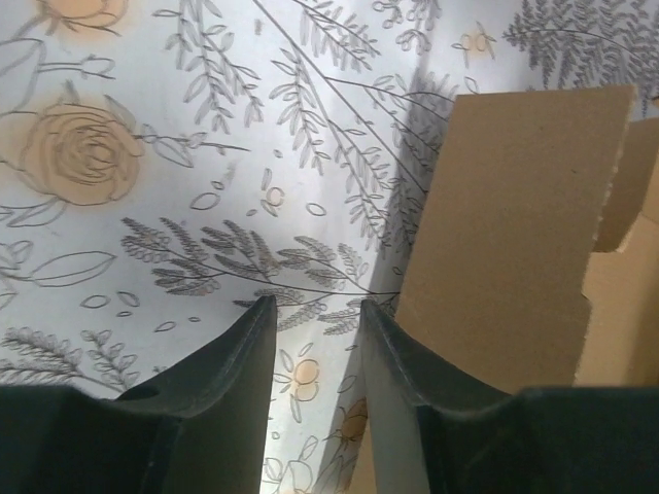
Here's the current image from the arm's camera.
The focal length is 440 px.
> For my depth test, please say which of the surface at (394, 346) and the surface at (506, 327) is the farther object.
surface at (506, 327)
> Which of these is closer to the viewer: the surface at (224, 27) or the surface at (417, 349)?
surface at (417, 349)
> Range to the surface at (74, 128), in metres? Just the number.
0.114
